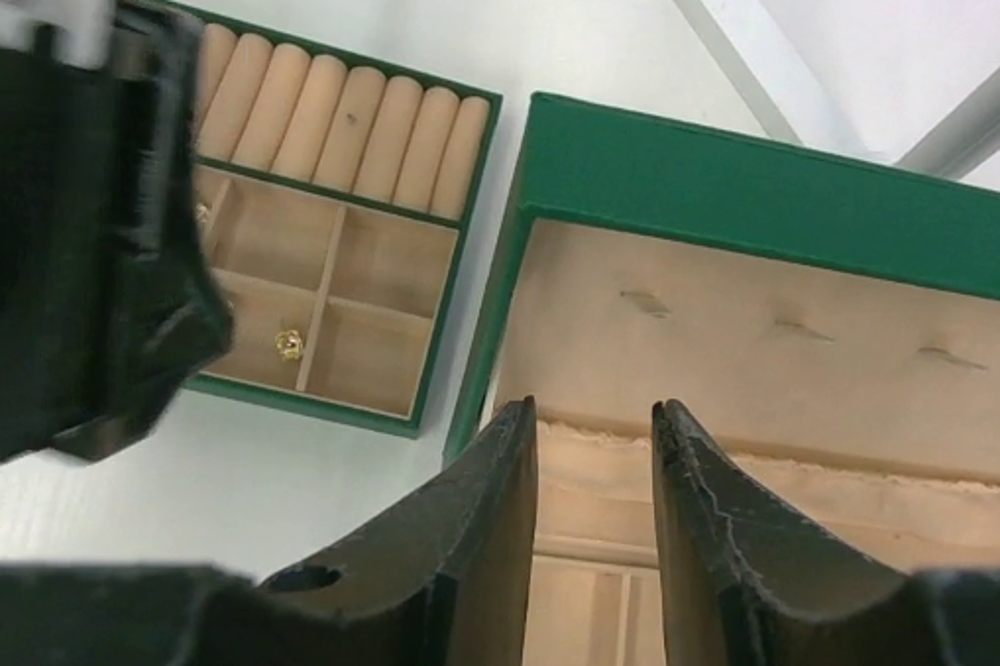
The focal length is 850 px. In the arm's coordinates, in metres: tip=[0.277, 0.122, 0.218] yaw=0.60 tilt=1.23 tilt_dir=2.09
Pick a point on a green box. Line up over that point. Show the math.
Green box: at (873, 221)
Where the gripper would land: (483, 528)
Offset right in the image ≈ 0.054 m
Offset up in the image ≈ 0.038 m
Image right, in the arm's axes = (cos(yaw), sin(yaw)) = (cos(0.60), sin(0.60)) = (0.825, 0.565)
Image up, in the arm's axes = (-sin(yaw), cos(yaw)) = (-0.565, 0.825)
Move = offset right · image right + offset up · image up = 0.054 · (0.825, 0.565) + 0.038 · (-0.565, 0.825) = (0.023, 0.062) m
New position = tip + move = (0.277, 0.122) + (0.023, 0.062) = (0.300, 0.184) m
Length of the move = √(0.023² + 0.062²) = 0.066 m
Lined up already (within 0.02 m)? 0.066 ≥ 0.02, so no
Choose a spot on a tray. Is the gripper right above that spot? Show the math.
Tray: at (344, 140)
Where the gripper would land: (483, 528)
Offset right in the image ≈ -0.067 m
Offset up in the image ≈ 0.156 m
Image right, in the arm's axes = (cos(yaw), sin(yaw)) = (cos(0.60), sin(0.60)) = (0.825, 0.565)
Image up, in the arm's axes = (-sin(yaw), cos(yaw)) = (-0.565, 0.825)
Move = offset right · image right + offset up · image up = -0.067 · (0.825, 0.565) + 0.156 · (-0.565, 0.825) = (-0.143, 0.091) m
New position = tip + move = (0.277, 0.122) + (-0.143, 0.091) = (0.134, 0.213) m
Length of the move = √((-0.143)² + 0.091²) = 0.169 m
Lined up (within 0.02 m)? 0.169 ≥ 0.02, so no
